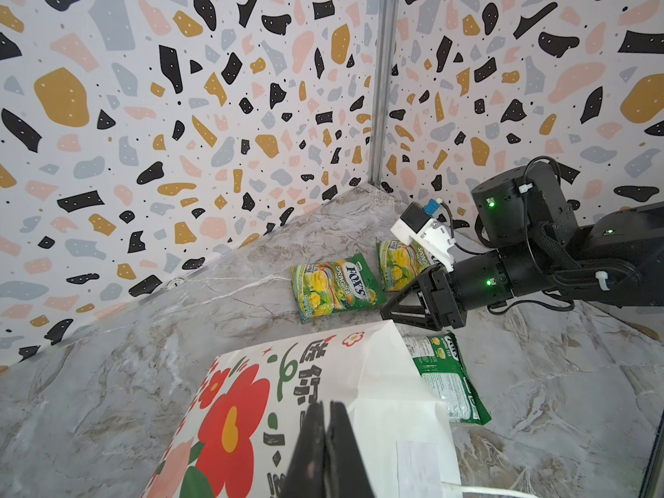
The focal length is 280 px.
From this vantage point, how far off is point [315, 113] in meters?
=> 0.659 meters
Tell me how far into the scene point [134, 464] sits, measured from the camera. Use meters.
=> 0.354 meters
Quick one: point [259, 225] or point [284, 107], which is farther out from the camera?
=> point [259, 225]
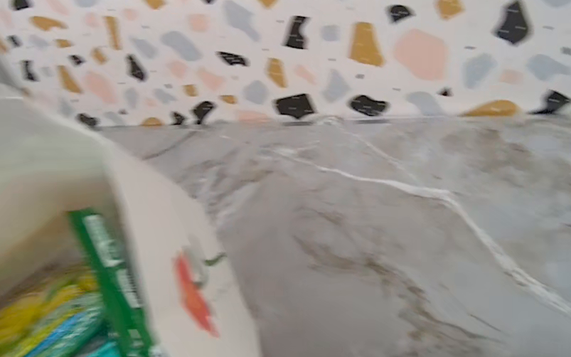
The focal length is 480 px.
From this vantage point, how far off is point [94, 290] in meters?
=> 0.269 meters
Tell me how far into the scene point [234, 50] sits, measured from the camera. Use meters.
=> 0.634 meters
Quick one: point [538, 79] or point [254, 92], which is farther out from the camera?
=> point [254, 92]
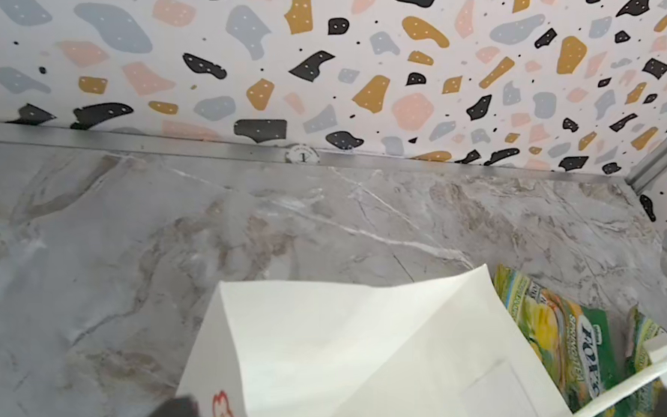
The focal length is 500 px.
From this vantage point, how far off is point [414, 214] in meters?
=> 0.589 meters
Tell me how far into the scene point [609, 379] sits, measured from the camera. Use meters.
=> 0.538 meters
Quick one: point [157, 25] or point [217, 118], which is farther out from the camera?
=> point [217, 118]
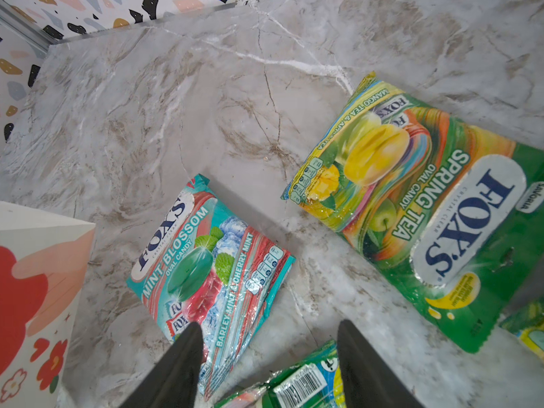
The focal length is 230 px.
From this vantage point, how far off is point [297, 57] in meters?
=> 0.265 meters
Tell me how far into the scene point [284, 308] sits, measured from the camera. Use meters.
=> 0.203 meters
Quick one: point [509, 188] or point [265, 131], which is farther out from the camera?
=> point [265, 131]
